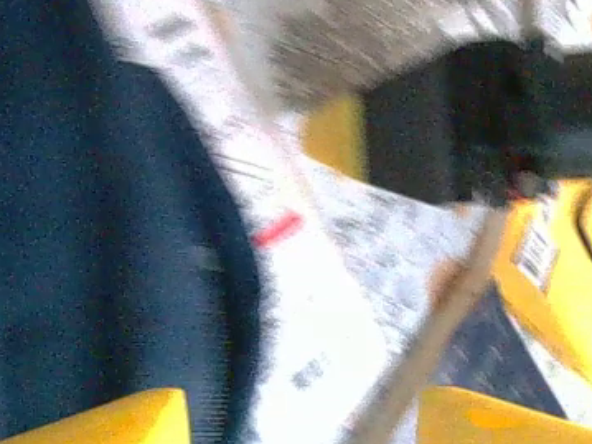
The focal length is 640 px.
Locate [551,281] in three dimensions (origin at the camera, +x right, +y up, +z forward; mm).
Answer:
(160, -37, 404)

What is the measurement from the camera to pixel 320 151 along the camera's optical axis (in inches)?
10.45

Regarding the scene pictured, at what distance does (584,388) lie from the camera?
44.7 centimetres

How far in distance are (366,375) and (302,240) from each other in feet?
0.256

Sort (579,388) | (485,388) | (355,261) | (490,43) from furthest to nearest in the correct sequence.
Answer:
(579,388) → (485,388) → (355,261) → (490,43)

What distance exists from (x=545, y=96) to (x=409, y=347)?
0.532 feet

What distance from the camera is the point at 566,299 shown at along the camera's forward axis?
0.413m

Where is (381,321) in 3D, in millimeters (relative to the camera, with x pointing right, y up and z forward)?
(44, -51, 335)

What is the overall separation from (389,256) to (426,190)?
0.101 metres

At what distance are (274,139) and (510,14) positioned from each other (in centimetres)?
21.9

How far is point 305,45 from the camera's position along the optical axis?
0.312 meters

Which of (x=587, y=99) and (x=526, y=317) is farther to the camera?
(x=526, y=317)

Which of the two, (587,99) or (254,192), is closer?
(587,99)

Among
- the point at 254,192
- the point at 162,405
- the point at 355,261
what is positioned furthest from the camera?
the point at 355,261

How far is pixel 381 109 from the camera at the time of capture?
0.243 metres

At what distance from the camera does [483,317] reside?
0.364 meters

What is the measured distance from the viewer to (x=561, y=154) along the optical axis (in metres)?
0.246

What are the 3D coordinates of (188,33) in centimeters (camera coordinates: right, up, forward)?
(-4.6, 8.1, 27.3)

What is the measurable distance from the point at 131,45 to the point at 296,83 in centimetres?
8.4

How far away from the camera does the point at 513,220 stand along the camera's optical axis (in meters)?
0.383

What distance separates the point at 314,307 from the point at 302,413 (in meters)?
0.048

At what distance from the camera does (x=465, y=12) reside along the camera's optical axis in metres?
0.390

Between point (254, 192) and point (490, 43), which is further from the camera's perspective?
point (254, 192)
